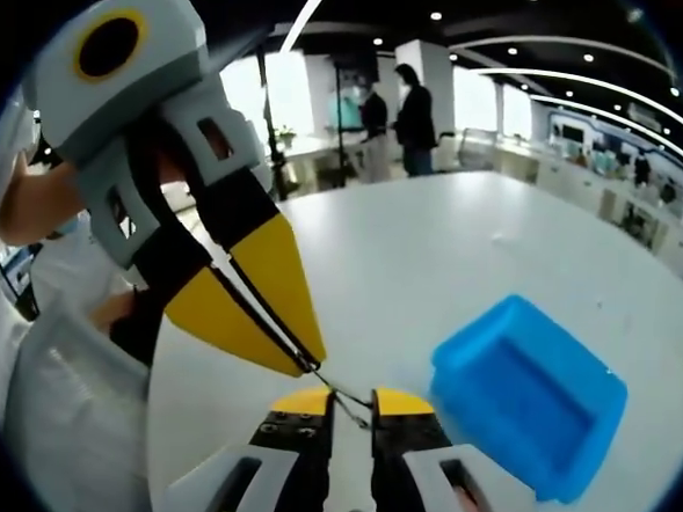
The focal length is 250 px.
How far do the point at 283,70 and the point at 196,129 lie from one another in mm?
3661

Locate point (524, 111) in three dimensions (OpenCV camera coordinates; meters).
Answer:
(3.354, -2.756, 2.963)

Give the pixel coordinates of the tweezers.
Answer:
[269,320]

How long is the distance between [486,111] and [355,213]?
444.7 centimetres

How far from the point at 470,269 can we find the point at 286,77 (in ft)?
11.61

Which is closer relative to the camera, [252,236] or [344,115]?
[252,236]

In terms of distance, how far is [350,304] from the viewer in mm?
307

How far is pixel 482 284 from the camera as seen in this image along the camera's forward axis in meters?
0.31

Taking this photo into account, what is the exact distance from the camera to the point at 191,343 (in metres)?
0.26

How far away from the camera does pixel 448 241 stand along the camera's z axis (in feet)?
1.36

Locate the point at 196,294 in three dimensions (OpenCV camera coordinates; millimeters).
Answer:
(-50, 13, 72)

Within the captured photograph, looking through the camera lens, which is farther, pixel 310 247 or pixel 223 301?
pixel 310 247

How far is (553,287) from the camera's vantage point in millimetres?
270

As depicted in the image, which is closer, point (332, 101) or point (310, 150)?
point (332, 101)

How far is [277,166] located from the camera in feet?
2.61

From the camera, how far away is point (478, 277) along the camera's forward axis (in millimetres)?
320

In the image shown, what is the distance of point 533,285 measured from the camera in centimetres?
28.4
